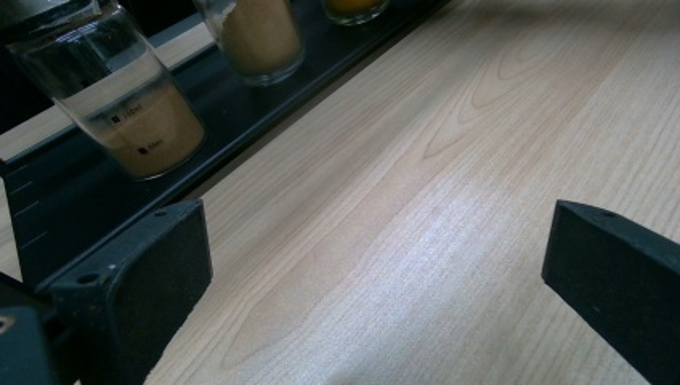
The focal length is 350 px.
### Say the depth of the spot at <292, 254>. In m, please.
0.143 metres, roughly.

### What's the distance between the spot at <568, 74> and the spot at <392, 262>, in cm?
The distance is about 13.9 centimetres.

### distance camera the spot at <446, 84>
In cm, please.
19.9 centimetres, roughly.

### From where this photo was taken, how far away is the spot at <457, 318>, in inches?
Around 4.2 inches.

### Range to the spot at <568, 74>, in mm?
177 millimetres.

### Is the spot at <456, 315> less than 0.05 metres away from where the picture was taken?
No.

